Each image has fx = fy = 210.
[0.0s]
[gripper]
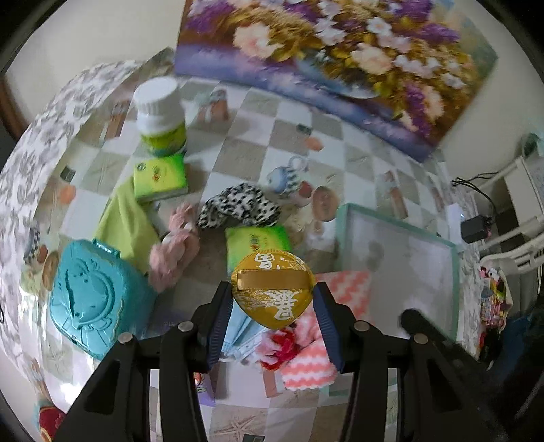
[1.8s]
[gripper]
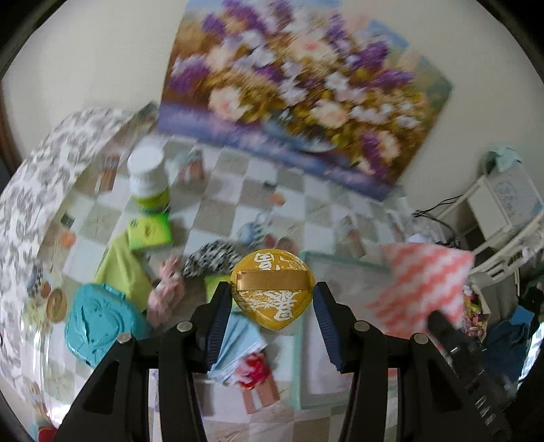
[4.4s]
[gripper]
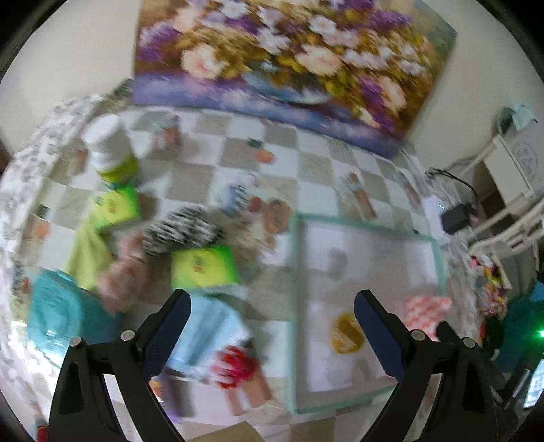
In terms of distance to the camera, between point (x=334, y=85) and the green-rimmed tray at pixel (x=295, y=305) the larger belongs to point (x=334, y=85).
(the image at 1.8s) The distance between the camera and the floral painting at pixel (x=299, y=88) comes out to 32.9 cm.
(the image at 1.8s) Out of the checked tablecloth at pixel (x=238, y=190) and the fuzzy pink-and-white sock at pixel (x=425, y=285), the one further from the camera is the checked tablecloth.
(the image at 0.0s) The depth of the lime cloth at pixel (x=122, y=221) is 18.5 cm.
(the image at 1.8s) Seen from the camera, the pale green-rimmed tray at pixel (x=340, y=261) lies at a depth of 33.9 cm.
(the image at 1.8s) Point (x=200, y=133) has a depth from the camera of 39.5 cm.
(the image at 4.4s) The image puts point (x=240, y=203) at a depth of 27.0 cm.
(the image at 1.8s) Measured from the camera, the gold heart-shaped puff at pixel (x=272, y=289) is 12.1 cm away.
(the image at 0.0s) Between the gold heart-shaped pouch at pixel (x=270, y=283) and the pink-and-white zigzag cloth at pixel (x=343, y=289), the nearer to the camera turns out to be the gold heart-shaped pouch.
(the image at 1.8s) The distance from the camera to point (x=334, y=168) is 45.1 cm.
